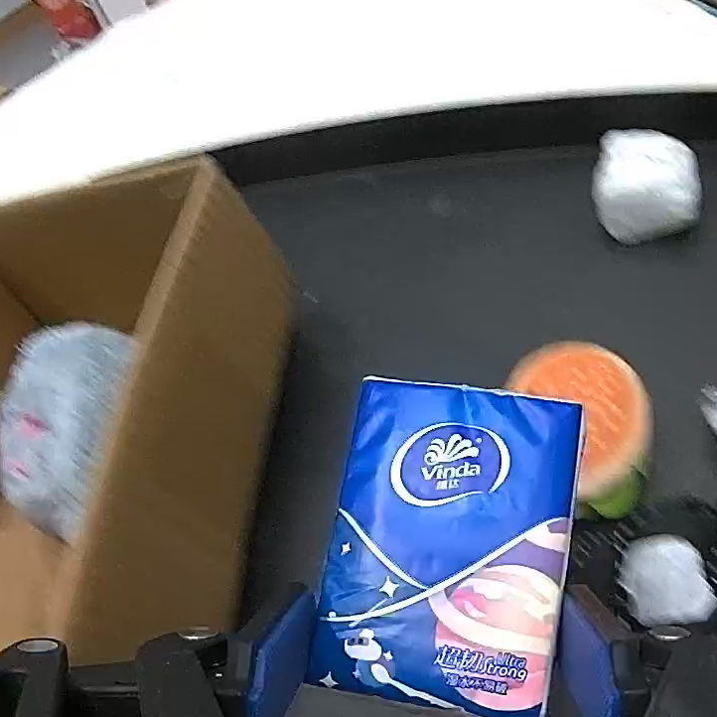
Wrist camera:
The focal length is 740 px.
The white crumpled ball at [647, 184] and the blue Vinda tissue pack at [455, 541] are 0.219 meters apart.
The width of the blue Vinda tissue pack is 0.045 meters.
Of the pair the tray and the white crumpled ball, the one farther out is the tray.
